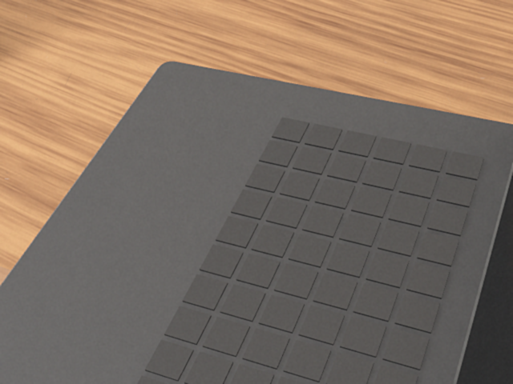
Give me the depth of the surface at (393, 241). 388 mm.
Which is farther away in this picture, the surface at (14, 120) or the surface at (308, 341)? The surface at (14, 120).
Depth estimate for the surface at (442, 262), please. 378 mm.
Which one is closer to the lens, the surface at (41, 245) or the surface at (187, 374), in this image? The surface at (187, 374).
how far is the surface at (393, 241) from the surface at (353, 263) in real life 23 mm.
